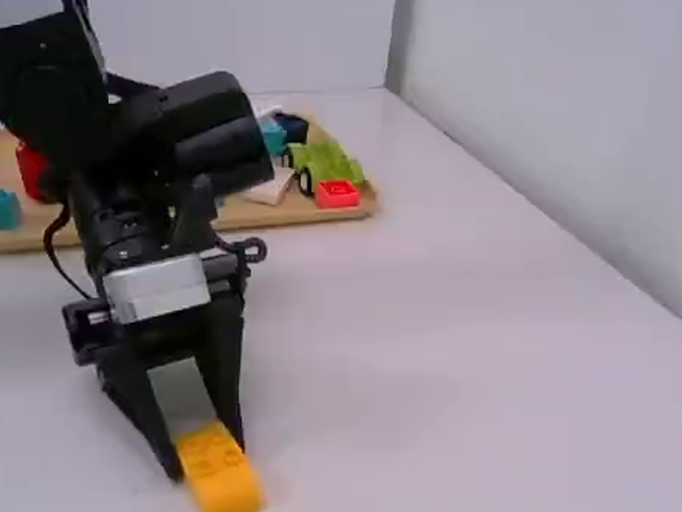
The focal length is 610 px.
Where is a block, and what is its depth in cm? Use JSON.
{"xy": [223, 483], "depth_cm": 31.6}
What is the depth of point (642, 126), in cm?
53.2
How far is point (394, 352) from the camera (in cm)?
43.8
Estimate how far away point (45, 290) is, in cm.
47.1
